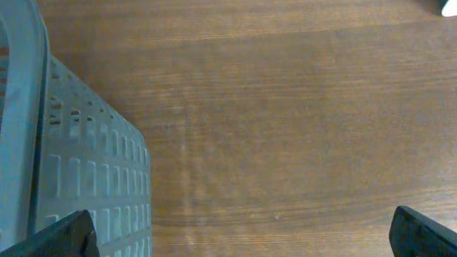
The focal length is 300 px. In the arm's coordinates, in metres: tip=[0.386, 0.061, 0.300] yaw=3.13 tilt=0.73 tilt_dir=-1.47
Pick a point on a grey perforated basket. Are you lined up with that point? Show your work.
Grey perforated basket: pixel (41, 163)
Going straight down, the gripper lands at: (267, 206)
Gap right in the image: about -0.102 m
Gap up in the image: about 0.023 m
Image right, in the arm's axes = (cos(yaw), sin(yaw)) = (cos(3.13), sin(3.13)) = (-1.000, 0.012)
Image up, in the arm's axes = (-sin(yaw), cos(yaw)) = (-0.012, -1.000)
Move = gap right * image right + gap up * image up = -0.102 * (-1.000, 0.012) + 0.023 * (-0.012, -1.000) = (0.102, -0.024) m
Target = tip + move = (0.386, 0.061) + (0.102, -0.024) = (0.488, 0.037) m
Distance to move = sqrt(0.102^2 + (-0.024)^2) = 0.105 m
Lined up (within 0.02 m)? 0.105 >= 0.02, so no
